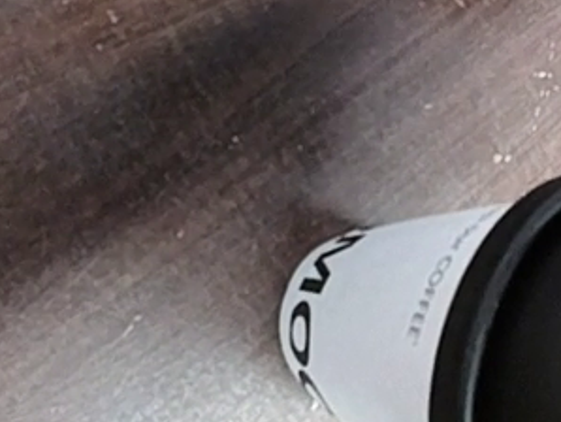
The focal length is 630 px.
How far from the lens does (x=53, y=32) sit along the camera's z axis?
17.9cm

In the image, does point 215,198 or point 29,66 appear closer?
point 29,66

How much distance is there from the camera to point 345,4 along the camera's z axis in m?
0.220

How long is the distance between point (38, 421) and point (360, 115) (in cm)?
14.7

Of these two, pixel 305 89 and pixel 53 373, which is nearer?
pixel 53 373

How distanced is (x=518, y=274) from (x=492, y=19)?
0.175 m

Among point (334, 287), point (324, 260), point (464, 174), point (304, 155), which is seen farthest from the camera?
point (464, 174)

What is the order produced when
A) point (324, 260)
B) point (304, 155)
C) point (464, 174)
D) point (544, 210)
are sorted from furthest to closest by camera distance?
point (464, 174) > point (304, 155) > point (324, 260) > point (544, 210)

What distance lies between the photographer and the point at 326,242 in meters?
0.208

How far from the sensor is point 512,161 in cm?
25.1

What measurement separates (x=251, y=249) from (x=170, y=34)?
0.241 feet

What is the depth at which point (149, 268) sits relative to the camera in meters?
0.191

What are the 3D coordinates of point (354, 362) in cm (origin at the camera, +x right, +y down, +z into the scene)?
(1.7, 3.5, 14.2)

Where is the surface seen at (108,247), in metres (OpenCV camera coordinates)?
(-0.052, 0.011, 0.186)

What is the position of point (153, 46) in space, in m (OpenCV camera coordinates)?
(-0.040, -0.051, 0.192)

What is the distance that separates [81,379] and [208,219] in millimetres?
63

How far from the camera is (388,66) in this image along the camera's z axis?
22.7cm

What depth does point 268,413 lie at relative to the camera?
0.205m

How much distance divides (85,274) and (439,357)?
11.5cm

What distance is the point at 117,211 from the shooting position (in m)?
0.187

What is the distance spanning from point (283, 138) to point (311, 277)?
0.048 m

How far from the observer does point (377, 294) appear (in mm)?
140
